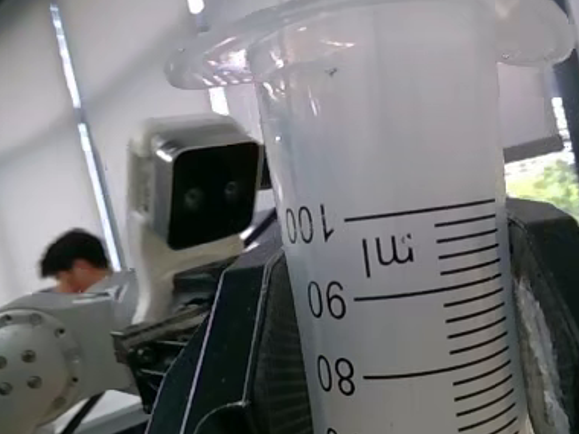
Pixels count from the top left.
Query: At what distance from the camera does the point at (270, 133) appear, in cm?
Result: 8.5 centimetres.
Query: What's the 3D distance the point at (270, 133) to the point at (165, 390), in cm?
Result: 3.7 centimetres.
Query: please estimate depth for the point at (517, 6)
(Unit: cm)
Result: 8.3 centimetres.
